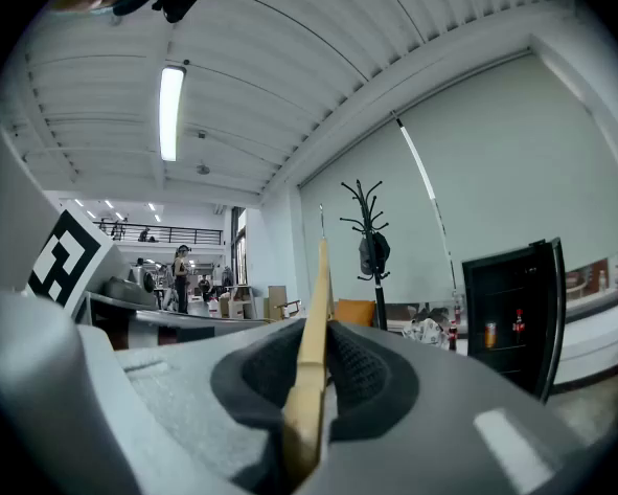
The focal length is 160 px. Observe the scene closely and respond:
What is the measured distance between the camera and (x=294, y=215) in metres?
2.379

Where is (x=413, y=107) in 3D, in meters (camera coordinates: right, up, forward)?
(1.015, 1.390, 1.043)

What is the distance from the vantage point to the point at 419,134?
1.050 metres

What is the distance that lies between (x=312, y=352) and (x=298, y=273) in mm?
2154

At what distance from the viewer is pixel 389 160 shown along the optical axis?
1.314 m

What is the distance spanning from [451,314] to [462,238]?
817mm

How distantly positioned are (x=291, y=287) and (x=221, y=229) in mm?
5161

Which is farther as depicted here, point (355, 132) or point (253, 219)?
point (253, 219)

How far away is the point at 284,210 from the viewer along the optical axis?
246.6cm

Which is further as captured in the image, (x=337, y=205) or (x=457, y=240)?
(x=337, y=205)

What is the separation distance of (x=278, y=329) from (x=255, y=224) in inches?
145.41

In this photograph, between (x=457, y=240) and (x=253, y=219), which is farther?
(x=253, y=219)

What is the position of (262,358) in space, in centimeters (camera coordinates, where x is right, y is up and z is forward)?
(-2.2, -5.2, 6.5)

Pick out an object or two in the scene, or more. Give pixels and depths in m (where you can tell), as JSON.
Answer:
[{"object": "coat stand", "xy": [370, 250], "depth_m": 0.992}, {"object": "hanger", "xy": [312, 344]}]

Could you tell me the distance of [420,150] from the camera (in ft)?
3.489

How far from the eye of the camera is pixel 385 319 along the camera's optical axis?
0.898m

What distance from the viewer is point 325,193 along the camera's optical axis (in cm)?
203.7

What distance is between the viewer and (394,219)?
128.9 cm
